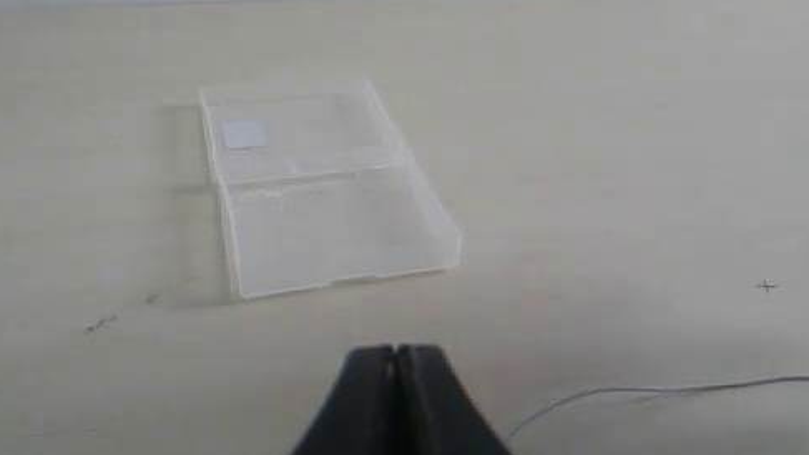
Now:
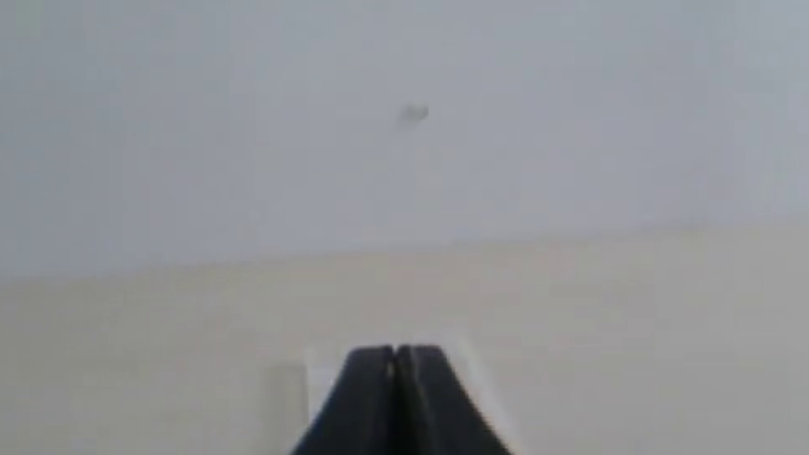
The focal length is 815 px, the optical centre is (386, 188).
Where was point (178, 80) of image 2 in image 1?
out of view
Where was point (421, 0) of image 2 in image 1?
out of view
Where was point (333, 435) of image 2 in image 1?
on the gripper
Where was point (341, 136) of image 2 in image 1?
out of view
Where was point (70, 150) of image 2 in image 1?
out of view
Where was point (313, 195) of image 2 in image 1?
out of view
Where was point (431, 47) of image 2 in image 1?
out of view
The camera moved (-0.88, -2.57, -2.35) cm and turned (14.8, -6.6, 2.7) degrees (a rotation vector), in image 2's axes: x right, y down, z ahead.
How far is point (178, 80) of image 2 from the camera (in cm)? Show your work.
Same point in image 1: out of view, so can't triangulate
Estimated depth ≈ 63.4 cm
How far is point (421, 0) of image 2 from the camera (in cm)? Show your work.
Same point in image 1: out of view, so can't triangulate
Estimated depth ≈ 63.7 cm
